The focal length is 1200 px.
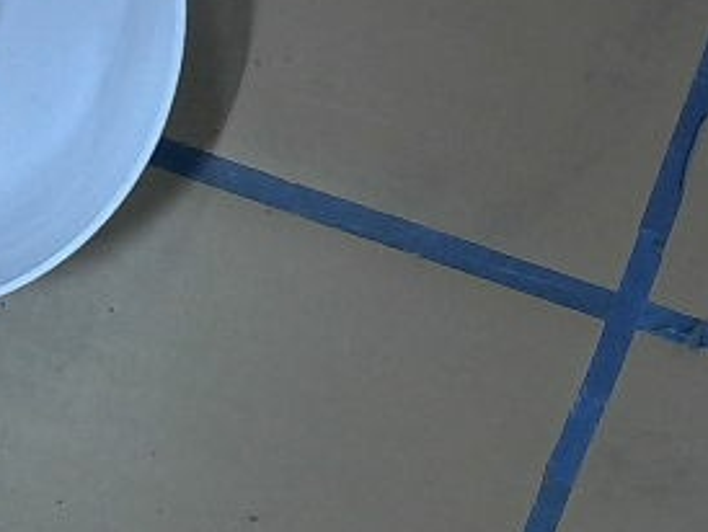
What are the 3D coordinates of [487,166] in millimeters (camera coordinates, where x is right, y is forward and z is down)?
(43, 387, -32)

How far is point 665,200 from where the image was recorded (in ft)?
1.260

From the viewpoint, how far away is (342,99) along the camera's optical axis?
1.273ft

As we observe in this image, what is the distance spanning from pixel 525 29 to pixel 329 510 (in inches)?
6.72

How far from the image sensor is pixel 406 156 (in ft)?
1.274

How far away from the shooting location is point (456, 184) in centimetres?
38.8

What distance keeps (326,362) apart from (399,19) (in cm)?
11.4

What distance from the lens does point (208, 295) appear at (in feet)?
1.310

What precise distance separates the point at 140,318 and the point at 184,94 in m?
0.076

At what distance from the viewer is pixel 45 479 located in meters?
0.411

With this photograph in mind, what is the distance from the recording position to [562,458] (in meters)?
0.396

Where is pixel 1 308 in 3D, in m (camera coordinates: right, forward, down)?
(-0.119, 0.405, 0.014)

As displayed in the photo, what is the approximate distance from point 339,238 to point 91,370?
9.6cm

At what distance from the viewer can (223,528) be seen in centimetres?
40.8

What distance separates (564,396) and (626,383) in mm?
20

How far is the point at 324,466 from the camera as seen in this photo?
0.403m

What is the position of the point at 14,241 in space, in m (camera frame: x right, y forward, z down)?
(-0.109, 0.387, -0.008)

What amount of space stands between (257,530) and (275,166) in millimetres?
124
